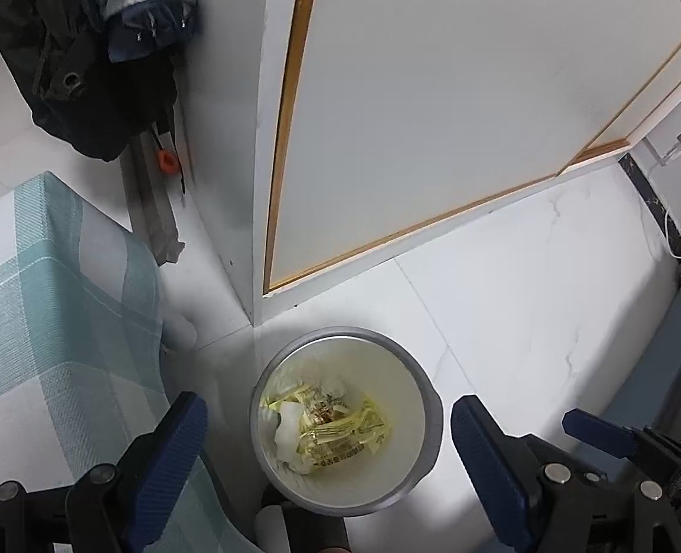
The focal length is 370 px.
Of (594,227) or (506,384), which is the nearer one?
(506,384)

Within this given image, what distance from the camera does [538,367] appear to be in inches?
26.27

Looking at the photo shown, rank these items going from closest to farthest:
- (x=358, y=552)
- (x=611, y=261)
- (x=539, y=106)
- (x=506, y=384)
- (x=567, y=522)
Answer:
1. (x=567, y=522)
2. (x=539, y=106)
3. (x=358, y=552)
4. (x=506, y=384)
5. (x=611, y=261)

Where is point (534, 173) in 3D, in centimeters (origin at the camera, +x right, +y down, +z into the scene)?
(41.0, -22.3, 67.8)

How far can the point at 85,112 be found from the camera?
256 millimetres

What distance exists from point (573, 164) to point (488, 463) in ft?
3.240

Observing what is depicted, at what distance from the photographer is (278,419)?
49.8cm

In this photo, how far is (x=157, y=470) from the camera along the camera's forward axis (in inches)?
2.71

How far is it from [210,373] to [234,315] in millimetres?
104

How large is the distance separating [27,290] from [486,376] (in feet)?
2.249

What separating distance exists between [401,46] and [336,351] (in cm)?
33.1

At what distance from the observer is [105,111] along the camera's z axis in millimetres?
267

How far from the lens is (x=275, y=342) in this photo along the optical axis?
22.83 inches

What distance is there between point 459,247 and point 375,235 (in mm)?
292

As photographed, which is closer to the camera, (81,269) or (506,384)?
(81,269)

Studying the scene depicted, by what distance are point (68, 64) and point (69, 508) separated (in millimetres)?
308

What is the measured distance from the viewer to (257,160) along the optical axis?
25.0 cm

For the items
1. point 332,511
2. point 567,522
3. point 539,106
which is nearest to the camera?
point 567,522

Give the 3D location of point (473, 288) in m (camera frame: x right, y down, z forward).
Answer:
(0.267, 0.022, 0.704)

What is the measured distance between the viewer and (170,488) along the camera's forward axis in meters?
0.073

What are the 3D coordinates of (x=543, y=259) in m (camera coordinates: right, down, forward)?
(0.490, -0.049, 0.790)

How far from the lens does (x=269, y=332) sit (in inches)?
23.01

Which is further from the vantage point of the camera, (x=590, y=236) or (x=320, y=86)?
(x=590, y=236)
